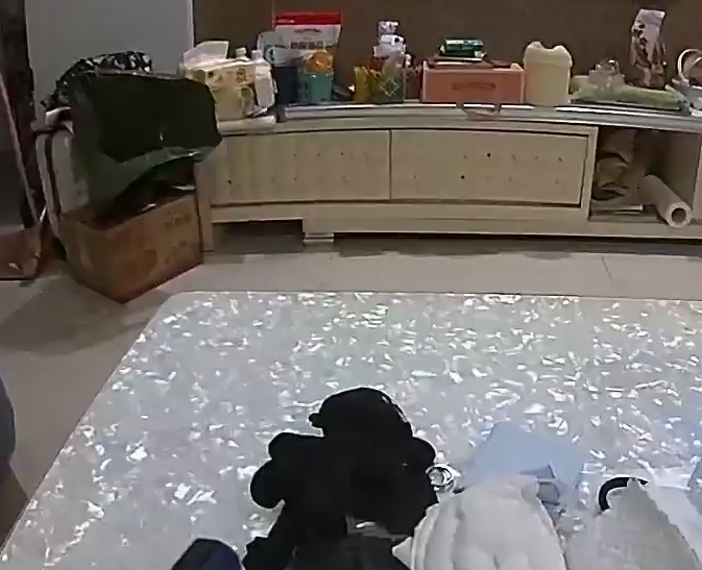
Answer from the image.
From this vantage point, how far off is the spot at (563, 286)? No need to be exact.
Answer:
1.6 metres.
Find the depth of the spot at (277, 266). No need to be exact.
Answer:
1.8 metres.
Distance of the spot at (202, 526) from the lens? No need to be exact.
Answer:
0.4 metres.
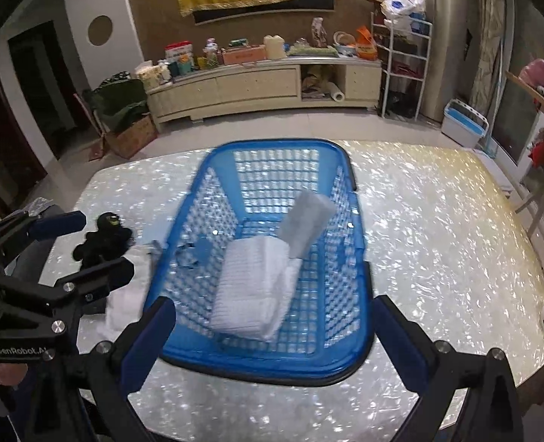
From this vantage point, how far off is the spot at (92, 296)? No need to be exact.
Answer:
0.1 metres.
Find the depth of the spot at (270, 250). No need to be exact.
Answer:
0.3 metres.
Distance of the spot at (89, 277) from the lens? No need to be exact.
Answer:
0.1 metres.
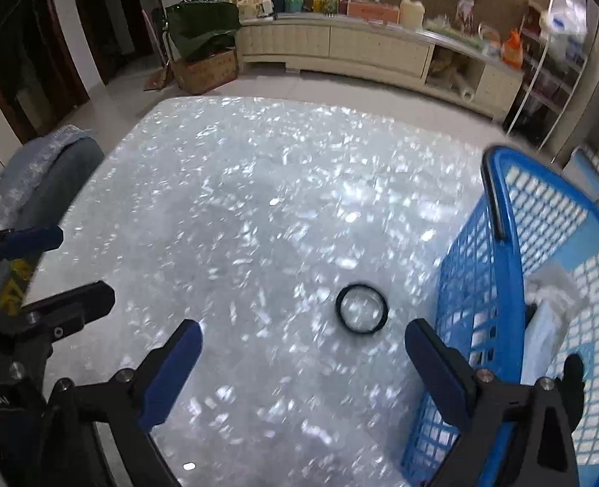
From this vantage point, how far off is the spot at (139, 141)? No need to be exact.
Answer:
0.4 metres.
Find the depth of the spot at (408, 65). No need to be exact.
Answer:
1.1 metres.
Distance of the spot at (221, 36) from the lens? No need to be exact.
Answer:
1.1 metres.
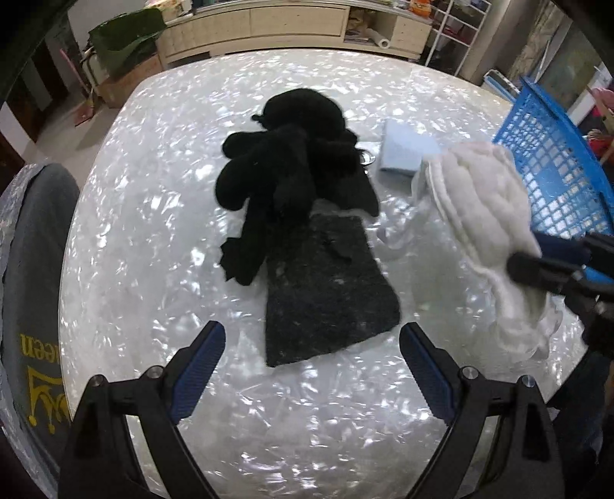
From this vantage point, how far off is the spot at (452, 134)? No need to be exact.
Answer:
0.2 metres.
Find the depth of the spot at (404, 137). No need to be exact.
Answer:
0.2 metres.
